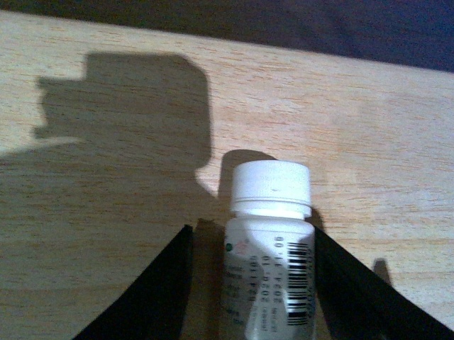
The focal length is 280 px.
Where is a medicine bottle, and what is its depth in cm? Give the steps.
Location: (269, 269)
Edges: (224, 250), (314, 250)
Span in pixels = 314 - 224 = 90 px
Real span: about 2.9 cm
Depth = focal length * real span / span in pixels = 280 * 2.9 / 90 = 9.0 cm
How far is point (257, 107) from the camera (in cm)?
12.5
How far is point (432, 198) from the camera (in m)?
0.132
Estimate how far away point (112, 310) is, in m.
0.063
